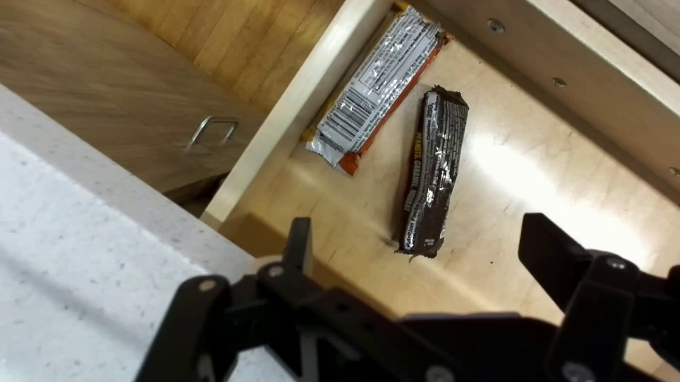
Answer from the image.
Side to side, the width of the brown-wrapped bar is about 3.5 cm.
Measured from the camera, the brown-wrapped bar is 27.1 cm away.
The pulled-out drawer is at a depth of 30.8 cm.
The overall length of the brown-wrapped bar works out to 12.0 cm.
